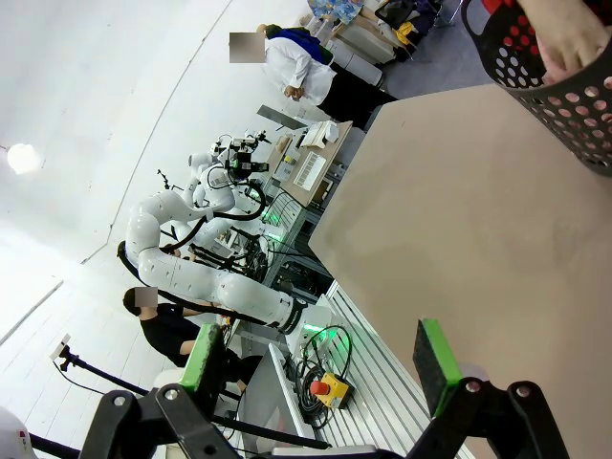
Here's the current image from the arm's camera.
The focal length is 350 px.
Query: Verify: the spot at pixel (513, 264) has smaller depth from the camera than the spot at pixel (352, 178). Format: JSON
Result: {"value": true}
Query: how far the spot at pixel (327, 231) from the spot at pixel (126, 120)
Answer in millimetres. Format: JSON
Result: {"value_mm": 3294}
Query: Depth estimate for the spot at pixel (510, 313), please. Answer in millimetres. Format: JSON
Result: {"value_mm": 416}
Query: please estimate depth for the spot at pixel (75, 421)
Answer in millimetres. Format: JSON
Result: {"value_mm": 1712}
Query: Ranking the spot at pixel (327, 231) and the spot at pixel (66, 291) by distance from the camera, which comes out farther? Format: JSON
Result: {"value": "spot at pixel (66, 291)"}
